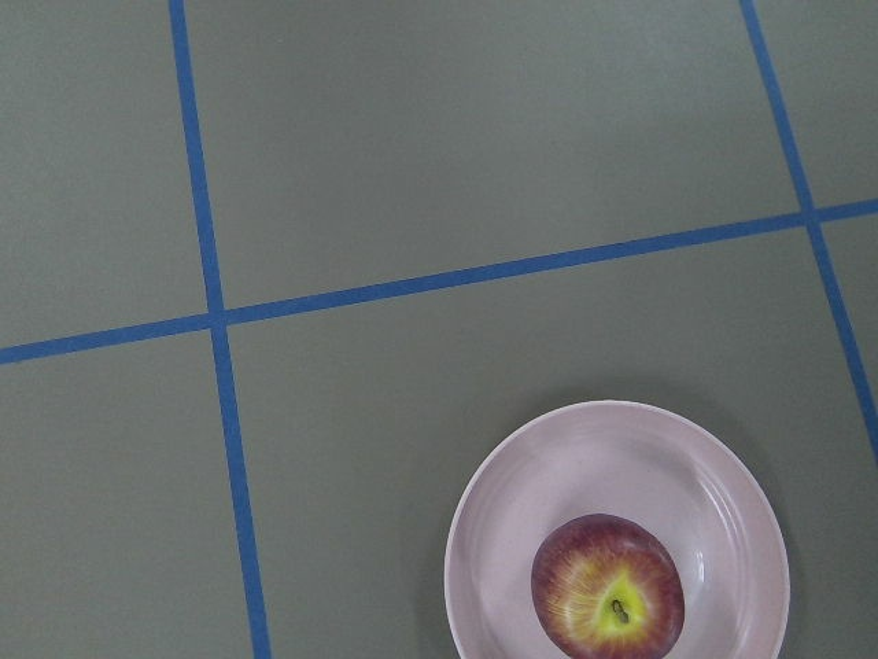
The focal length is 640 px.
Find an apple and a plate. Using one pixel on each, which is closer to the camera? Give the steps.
Apple: pixel (605, 580), depth ≈ 31.9 cm
Plate: pixel (633, 460), depth ≈ 39.9 cm
Depths: 31.9 < 39.9
Answer: apple
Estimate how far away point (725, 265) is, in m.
0.428
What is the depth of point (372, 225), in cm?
42.2
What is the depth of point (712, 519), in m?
0.394
